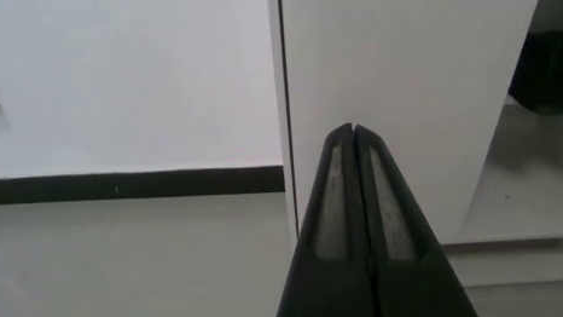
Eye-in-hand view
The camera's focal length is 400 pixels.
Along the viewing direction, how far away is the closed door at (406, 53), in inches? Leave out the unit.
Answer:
13.9
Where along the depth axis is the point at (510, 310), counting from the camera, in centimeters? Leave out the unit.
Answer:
58.9
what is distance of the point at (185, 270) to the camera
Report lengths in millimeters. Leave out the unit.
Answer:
700
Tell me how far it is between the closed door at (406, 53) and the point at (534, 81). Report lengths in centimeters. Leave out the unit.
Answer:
22.5
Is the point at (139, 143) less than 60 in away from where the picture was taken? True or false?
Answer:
True.
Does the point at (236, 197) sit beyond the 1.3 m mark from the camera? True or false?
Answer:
False.
